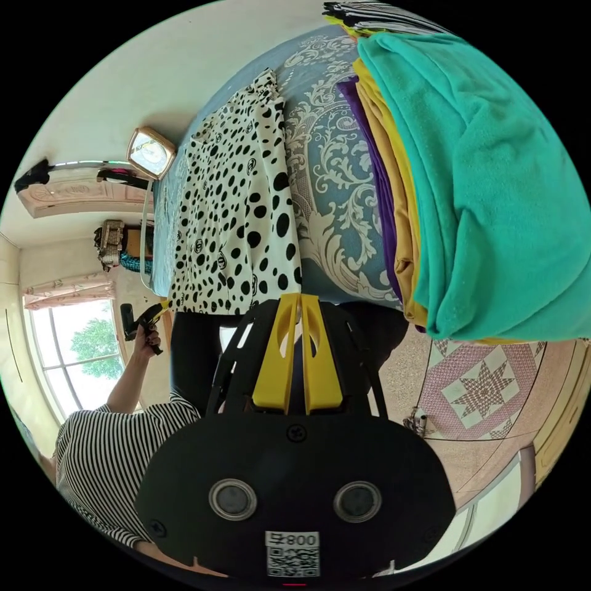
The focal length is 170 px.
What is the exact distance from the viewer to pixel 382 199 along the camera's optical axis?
0.544ft

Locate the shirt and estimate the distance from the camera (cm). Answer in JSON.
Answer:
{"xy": [234, 215], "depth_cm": 34.4}

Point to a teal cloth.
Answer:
(492,184)

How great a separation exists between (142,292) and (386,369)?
3970mm

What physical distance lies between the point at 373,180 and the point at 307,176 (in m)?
0.111

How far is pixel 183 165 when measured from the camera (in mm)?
637

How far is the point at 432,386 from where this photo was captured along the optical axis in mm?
622

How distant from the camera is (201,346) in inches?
21.85

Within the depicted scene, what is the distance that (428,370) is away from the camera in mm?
640

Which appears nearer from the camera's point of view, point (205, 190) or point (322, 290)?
point (322, 290)

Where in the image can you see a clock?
[151,151]

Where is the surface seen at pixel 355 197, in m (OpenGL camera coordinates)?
(0.077, 0.137, -0.197)

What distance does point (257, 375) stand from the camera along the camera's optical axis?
68mm

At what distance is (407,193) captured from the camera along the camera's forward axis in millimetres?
130

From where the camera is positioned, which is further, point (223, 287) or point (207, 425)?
point (223, 287)

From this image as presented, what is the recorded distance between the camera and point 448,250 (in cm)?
6.7

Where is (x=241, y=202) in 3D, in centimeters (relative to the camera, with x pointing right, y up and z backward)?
(-12.1, 21.6, -32.9)

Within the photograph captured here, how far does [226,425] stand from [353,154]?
30.7 centimetres

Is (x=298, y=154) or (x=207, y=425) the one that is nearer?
(x=207, y=425)

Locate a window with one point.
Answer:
(80,351)

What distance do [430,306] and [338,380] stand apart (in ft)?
0.199
